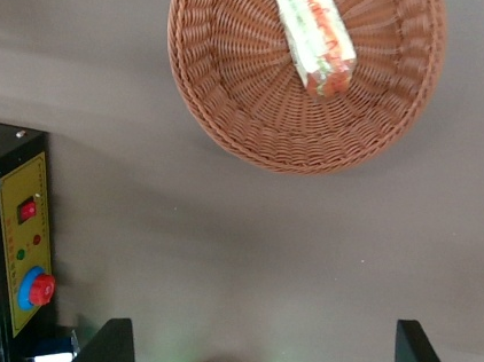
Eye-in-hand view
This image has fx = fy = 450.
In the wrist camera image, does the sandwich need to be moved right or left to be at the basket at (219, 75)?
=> left
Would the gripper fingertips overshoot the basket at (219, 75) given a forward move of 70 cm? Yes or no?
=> Yes
